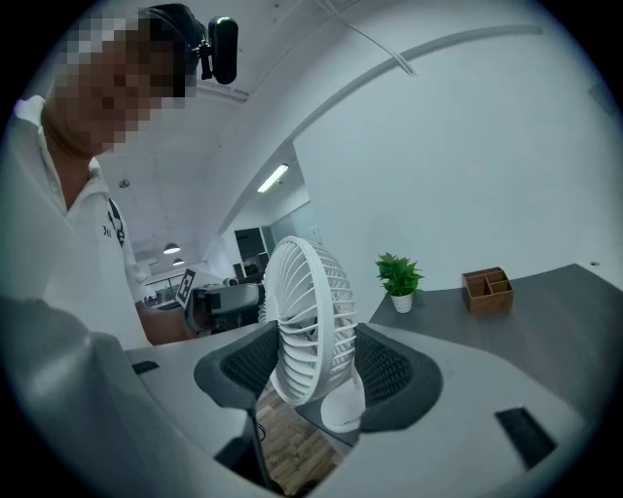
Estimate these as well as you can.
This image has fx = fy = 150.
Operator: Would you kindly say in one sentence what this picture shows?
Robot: It is a fisheye view of a gripper holding a small fan, with a person on the left and a table with a plant and an organizer on the right.
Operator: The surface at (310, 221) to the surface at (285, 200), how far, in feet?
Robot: 3.2 feet.
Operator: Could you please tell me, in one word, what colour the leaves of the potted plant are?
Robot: Green
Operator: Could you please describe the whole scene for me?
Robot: A gripper with two dark, textured jaws is holding a small white fan in a bright room with pale walls. A person in a white collared shirt, whose face is pixelated, leans in on the left with a device strapped to their head. On a dark tabletop to the right are a potted plant and a brown compartmented organizer.
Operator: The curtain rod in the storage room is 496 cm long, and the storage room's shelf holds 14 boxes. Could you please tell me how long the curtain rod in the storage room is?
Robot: The curtain rod is 496 cm long.
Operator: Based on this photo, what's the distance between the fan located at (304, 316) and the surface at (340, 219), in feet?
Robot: 3.1 feet.
